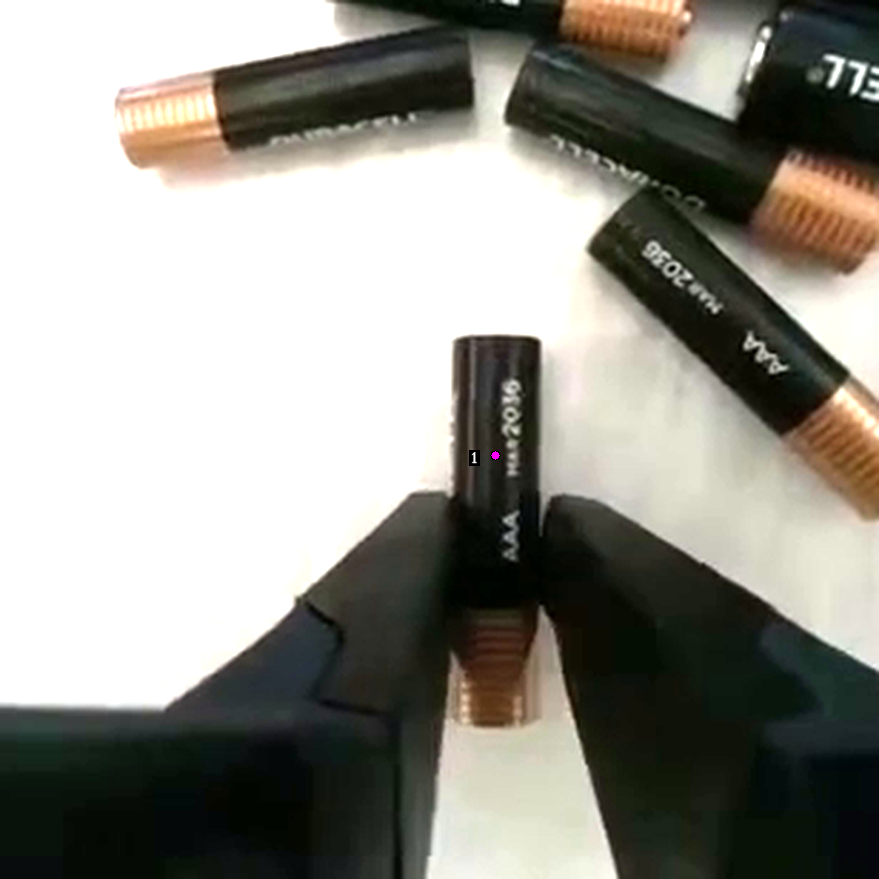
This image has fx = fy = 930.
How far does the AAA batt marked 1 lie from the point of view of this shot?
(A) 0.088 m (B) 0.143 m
A
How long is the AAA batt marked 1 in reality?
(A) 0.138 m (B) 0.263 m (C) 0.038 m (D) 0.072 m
C
